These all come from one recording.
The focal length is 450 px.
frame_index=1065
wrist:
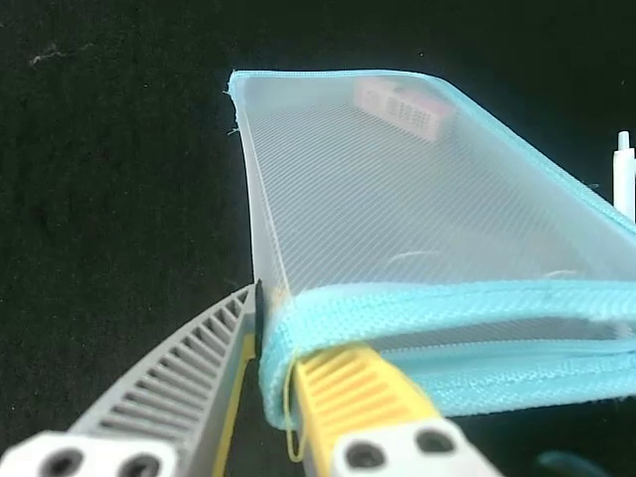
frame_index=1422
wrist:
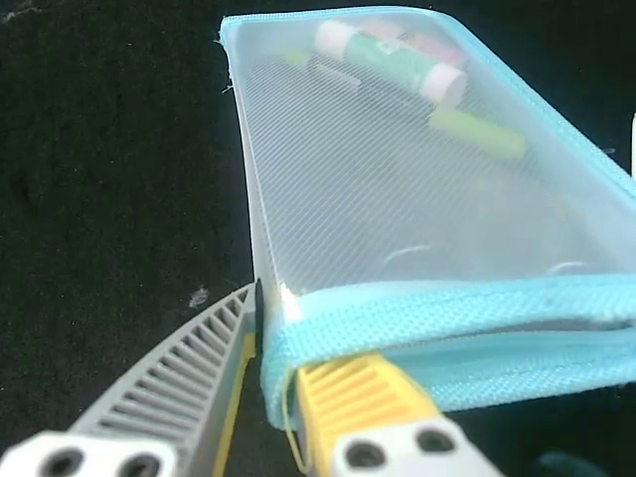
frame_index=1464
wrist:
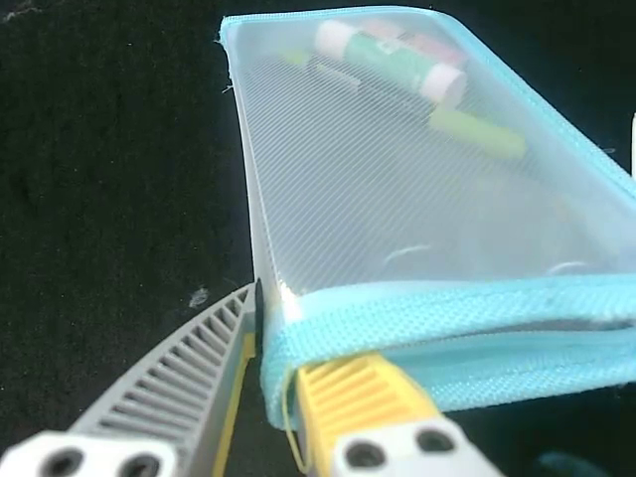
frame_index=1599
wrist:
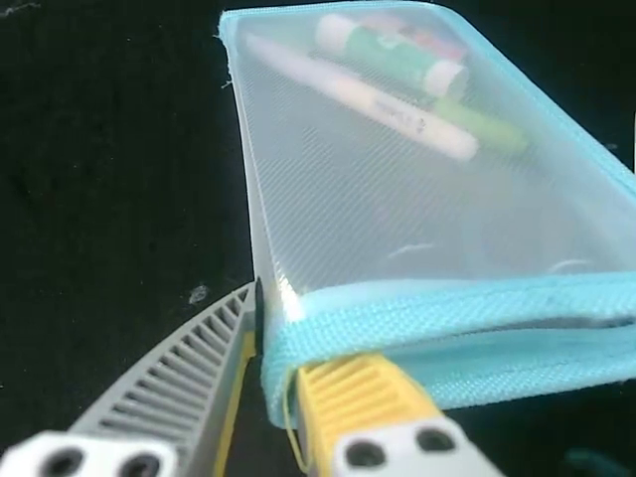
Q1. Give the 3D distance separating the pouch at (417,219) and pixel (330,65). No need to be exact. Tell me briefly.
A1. That's roughly 4 in.

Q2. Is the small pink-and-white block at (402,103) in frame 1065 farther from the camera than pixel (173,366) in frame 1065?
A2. yep

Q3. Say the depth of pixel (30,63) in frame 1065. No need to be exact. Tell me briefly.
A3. The camera is 11 in from pixel (30,63) in frame 1065.

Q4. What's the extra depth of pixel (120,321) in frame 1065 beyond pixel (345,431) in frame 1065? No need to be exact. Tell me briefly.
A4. Roughly 7 in farther from the camera.

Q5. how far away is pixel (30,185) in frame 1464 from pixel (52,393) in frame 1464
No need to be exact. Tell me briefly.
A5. The distance is about 5 in.

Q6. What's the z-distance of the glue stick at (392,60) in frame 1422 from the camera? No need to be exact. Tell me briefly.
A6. The camera is 9 in from the glue stick at (392,60) in frame 1422.

